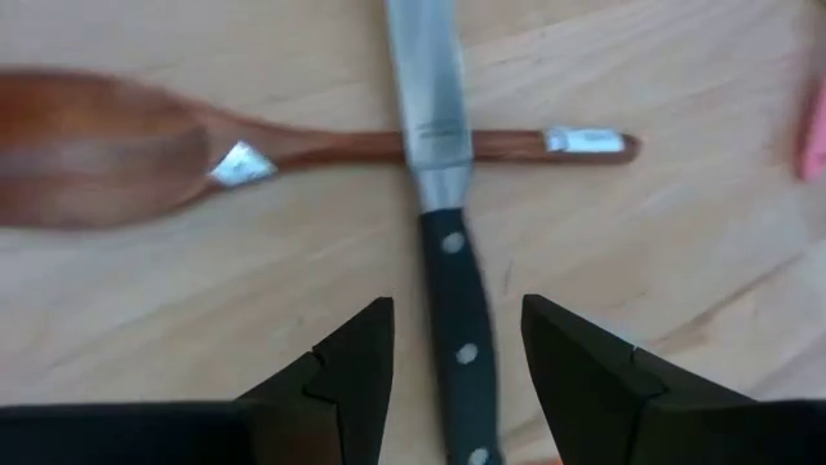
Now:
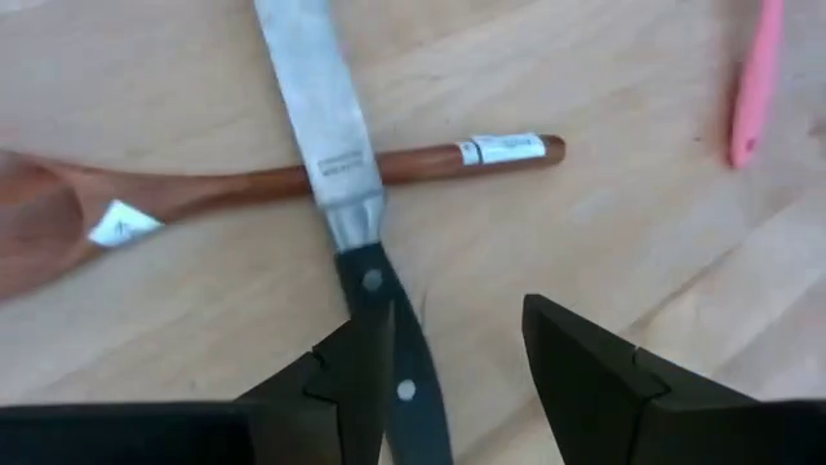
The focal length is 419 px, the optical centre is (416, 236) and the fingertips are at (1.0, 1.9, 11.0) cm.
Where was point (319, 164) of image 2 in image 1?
[416, 127]
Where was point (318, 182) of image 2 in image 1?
[416, 144]
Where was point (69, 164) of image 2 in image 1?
[202, 105]
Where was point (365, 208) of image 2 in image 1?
[451, 174]
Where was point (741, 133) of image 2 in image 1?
[813, 148]
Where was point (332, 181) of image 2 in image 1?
[428, 145]
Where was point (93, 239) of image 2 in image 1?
[214, 177]
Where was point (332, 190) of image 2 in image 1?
[428, 153]
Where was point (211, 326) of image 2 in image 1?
[310, 270]
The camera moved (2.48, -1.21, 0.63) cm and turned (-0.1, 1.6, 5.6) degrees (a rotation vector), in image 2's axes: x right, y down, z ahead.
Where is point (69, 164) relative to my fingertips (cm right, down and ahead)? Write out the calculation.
Same point in image 1: (202, 105)
Lens distortion: small
Corrected for the turn = (202, 105) rotated by (0.1, -1.6, -5.6) degrees = (175, 125)
Shift in x = 175 − 69 = 106 px
Pixels from centre = 175 − 416 = -241 px
Depth = (focal length × move right − pixels from centre × move ahead) ÷ shift = (419 × 2.48 − (-241) × 0.63) ÷ 106 = (1039.12 − (-151.83)) ÷ 106 = 1190.95 ÷ 106 = 11.2 cm
Right of the camera = (x − centre x) × depth ÷ focal length = (69 − 416) × 11.2 ÷ 419 = -9.3 cm
Down from the camera = (y − centre y) × depth ÷ focal length = (164 − 236) × 11.2 ÷ 419 = -1.9 cm
From the fingertips = (right, down, depth) − fingertips = (-9.3, -1.9, 11.2) − (1.0, 1.9, 11.0) = (-10.3, -3.8, 0.2) cm
Between the fingers? no
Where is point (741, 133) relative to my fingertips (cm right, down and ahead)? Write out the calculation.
Same point in image 1: (813, 148)
Lens distortion: small
Corrected for the turn = (813, 148) rotated by (0.1, -1.6, -5.6) degrees = (781, 113)
Shift in x = 781 − 741 = 40 px
Pixels from centre = 781 − 416 = 365 px
Depth = (focal length × move right − pixels from centre × move ahead) ÷ shift = (419 × 2.48 − 365 × 0.63) ÷ 40 = (1039.12 − 229.95) ÷ 40 = 809.17 ÷ 40 = 20.2 cm
Right of the camera ≈ 15.9 cm
Down from the camera ≈ -5.0 cm
From the fingertips = (right, down, depth) − fingertips = (15.9, -5.0, 20.2) − (1.0, 1.9, 11.0) = (14.9, -6.9, 9.2) cm
Between the fingers? no
